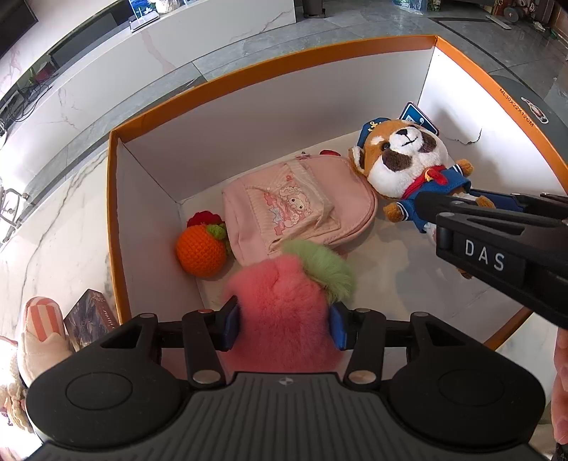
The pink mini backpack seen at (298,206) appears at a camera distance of 192mm.
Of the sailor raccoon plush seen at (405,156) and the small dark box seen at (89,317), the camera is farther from the small dark box.
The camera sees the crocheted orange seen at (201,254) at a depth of 192mm.
